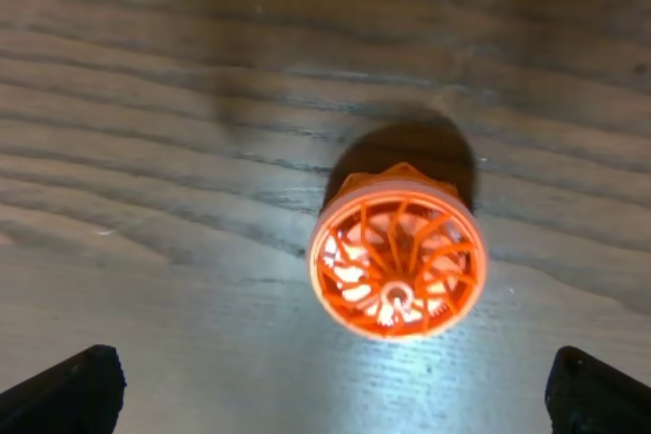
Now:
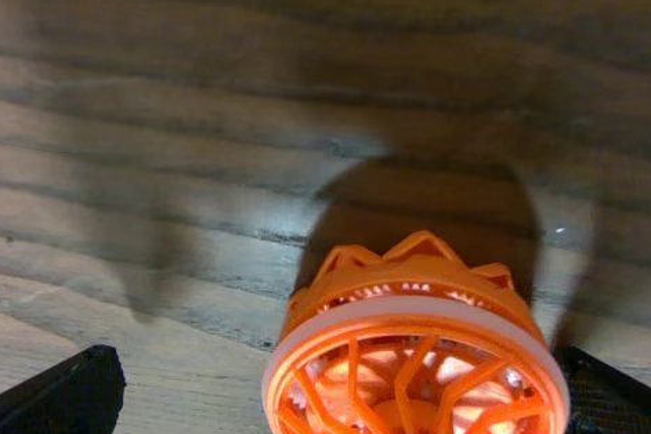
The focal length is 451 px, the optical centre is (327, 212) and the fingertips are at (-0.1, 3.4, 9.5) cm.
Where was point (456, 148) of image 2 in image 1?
[421, 109]
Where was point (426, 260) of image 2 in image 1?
[403, 172]
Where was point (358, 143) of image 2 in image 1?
[365, 106]
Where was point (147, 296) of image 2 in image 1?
[223, 216]
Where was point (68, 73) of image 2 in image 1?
[197, 65]
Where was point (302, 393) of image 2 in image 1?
[333, 246]
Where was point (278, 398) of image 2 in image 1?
[318, 252]
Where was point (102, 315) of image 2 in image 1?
[190, 233]
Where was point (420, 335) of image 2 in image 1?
[400, 199]
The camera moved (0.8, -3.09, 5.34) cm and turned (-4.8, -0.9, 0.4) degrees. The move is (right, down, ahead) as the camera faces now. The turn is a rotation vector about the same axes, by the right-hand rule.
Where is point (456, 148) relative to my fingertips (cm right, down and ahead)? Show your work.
Same point in image 1: (421, 109)
Lens distortion: small
With the camera's turn undone = (421, 109) rotated by (4.8, 0.9, -0.4) degrees = (430, 67)
Shift in y = 67 - 148 = -81 px
Pixels from centre = 67 - 212 = -145 px
Depth = (focal length * move down - pixels from centre * move ahead) / shift = (451 * (-3.09) - (-145) * 5.34) / (-81) = (-1393.59 - (-774.3)) / (-81) = -619.29 / (-81) = 7.6 cm
Right of the camera = (x - centre x) * depth / focal length = (456 - 327) * 7.6 / 451 = 2.2 cm
Down from the camera = (y - centre y) * depth / focal length = (148 - 212) * 7.6 / 451 = -1.1 cm
Offset = (right, down, depth) - fingertips = (2.2, -1.1, 7.6) - (-0.1, 3.4, 9.5) = (2.3, -4.5, -1.9) cm
Between the fingers? no
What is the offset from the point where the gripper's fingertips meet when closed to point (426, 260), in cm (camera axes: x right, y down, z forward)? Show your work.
Same point in image 1: (403, 172)
Lens distortion: small
With the camera's turn undone = (403, 172) rotated by (4.8, 0.9, -0.4) degrees = (411, 133)
Shift in y = 133 - 260 = -127 px
Pixels from centre = 133 - 212 = -79 px
Depth = (focal length * move down - pixels from centre * move ahead) / shift = (451 * (-3.09) - (-79) * 5.34) / (-127) = (-1393.59 - (-421.86)) / (-127) = -971.73 / (-127) = 7.7 cm
Right of the camera = (x - centre x) * depth / focal length = (426 - 327) * 7.7 / 451 = 1.7 cm
Down from the camera = (y - centre y) * depth / focal length = (260 - 212) * 7.7 / 451 = 0.8 cm
Offset = (right, down, depth) - fingertips = (1.7, 0.8, 7.7) - (-0.1, 3.4, 9.5) = (1.8, -2.6, -1.8) cm
Between the fingers? no
